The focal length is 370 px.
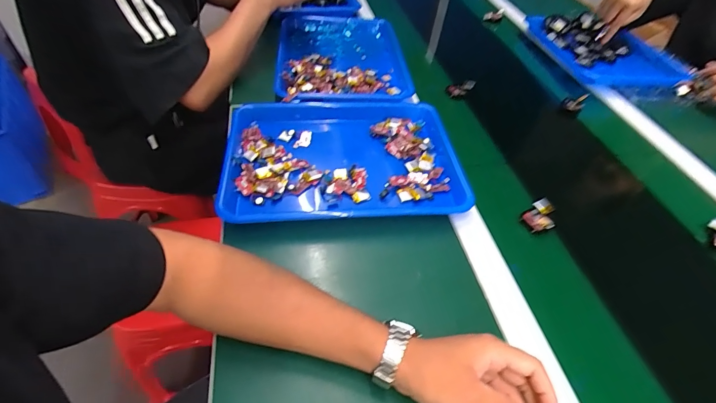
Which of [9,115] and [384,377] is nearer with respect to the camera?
[384,377]

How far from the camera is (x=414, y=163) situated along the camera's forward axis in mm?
542

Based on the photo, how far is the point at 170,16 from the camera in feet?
1.916

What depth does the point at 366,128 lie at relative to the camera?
608 mm

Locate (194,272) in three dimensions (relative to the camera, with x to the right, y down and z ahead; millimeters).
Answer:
(-148, 64, 332)

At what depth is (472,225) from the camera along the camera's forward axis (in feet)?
1.606

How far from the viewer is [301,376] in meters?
0.343

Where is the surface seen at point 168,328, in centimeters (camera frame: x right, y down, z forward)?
(-35.8, 24.1, 69.8)

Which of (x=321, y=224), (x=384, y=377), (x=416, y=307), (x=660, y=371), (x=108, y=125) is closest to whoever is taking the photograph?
(x=384, y=377)

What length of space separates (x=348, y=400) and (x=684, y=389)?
1.199 m

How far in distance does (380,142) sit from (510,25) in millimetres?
638

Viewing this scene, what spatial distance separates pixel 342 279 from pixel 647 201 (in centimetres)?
112.9

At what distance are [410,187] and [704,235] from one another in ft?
1.361

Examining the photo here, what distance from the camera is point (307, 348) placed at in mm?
335

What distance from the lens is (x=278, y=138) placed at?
570mm

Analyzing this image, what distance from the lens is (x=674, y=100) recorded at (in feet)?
2.481

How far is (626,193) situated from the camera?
106.6cm

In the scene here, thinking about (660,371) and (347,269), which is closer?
(347,269)

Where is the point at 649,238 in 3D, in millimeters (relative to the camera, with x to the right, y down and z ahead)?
(877, 112, 1109)

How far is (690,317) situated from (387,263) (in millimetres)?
1097

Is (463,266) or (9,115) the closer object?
(463,266)

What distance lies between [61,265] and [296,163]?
0.305 m

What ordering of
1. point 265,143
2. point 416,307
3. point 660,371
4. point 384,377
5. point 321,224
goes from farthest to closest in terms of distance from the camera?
point 660,371, point 265,143, point 321,224, point 416,307, point 384,377
